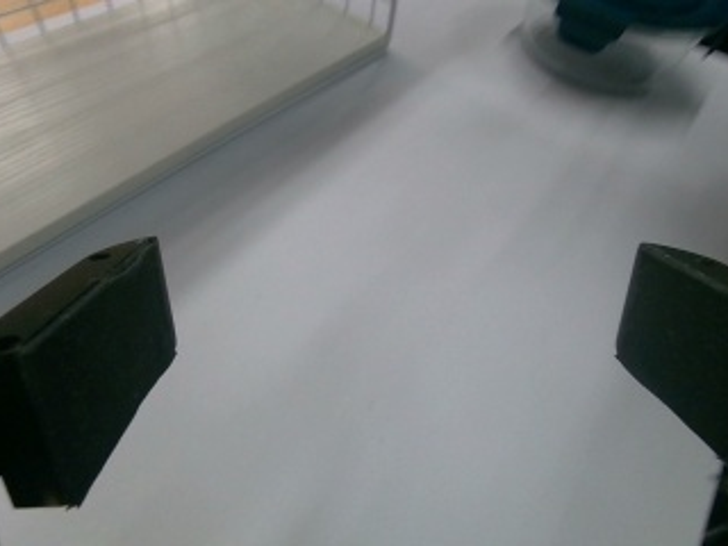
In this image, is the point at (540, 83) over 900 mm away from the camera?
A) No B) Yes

A

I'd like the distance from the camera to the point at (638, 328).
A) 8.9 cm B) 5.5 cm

A

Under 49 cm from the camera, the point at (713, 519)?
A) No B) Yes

B

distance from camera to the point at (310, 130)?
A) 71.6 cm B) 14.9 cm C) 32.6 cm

C

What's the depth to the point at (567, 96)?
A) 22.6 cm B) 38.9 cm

B

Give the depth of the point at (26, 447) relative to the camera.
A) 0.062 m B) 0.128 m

A

